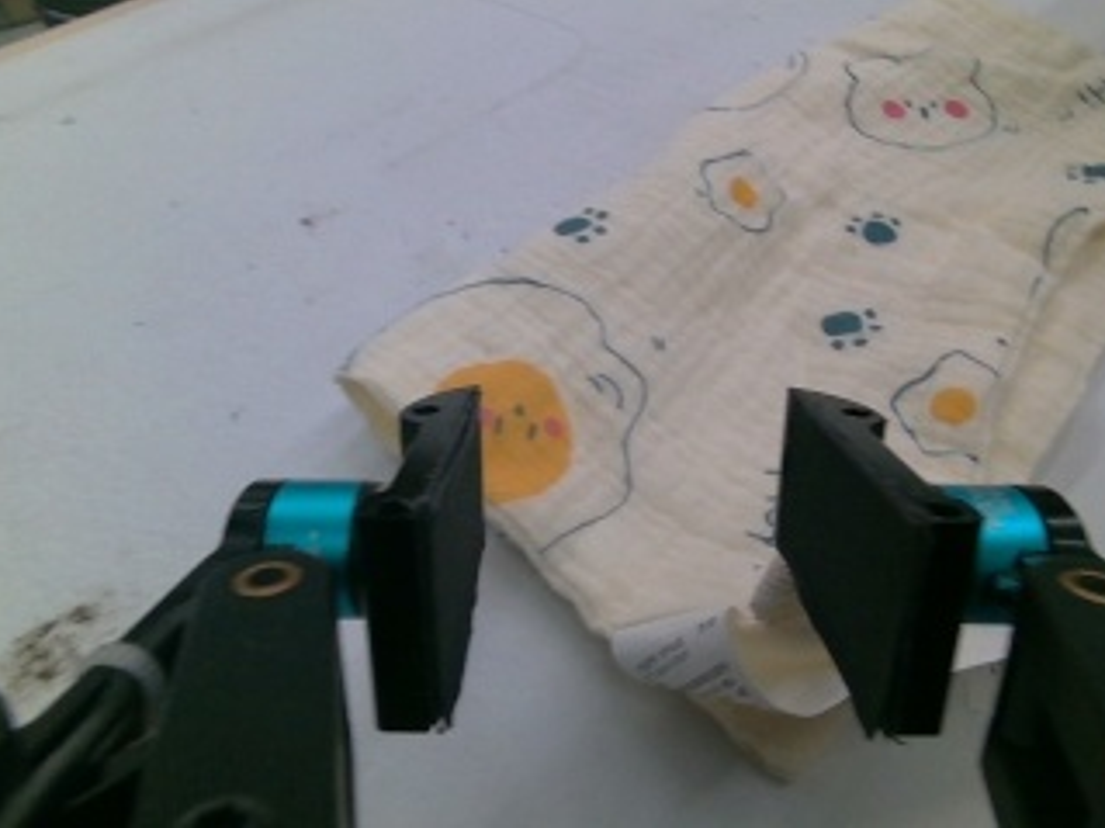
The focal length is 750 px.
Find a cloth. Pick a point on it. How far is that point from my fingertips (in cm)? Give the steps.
Where the fingertips would meet: at (625, 462), depth ≈ 11.4 cm
Cloth: at (895, 237), depth ≈ 23.6 cm
Ahead = object depth − fingertip depth = 23.6 − 11.4 = 12.2 cm
Right of the fingertips ≈ 9.5 cm
Down from the fingertips ≈ -6.3 cm
Straight-line distance = √(ahead² + right² + down²) = √(12.2² + 9.5² + (-6.3)²) = 16.7 cm
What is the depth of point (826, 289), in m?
0.223
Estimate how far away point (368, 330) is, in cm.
22.6
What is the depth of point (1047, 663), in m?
0.064
